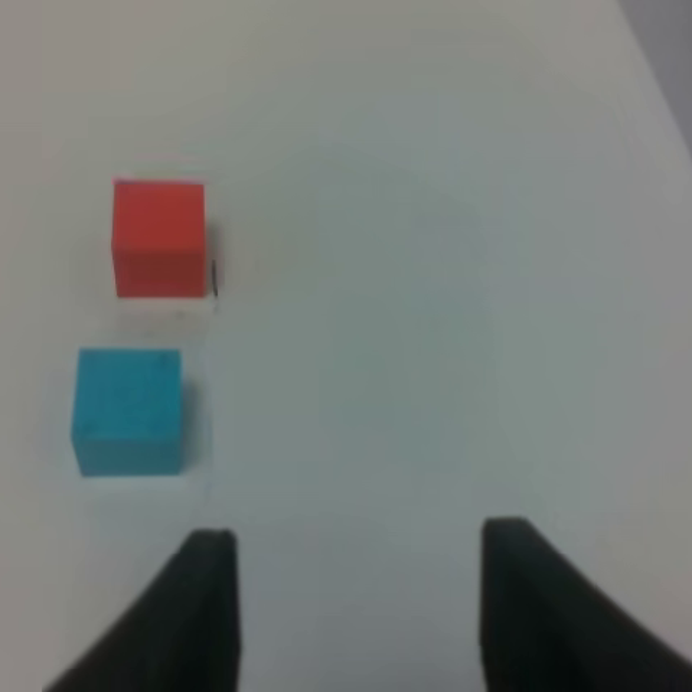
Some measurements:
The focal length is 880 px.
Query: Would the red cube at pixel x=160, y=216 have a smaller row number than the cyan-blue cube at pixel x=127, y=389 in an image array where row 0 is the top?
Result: yes
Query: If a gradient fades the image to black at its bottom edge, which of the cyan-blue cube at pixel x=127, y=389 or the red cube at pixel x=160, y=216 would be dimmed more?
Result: the cyan-blue cube
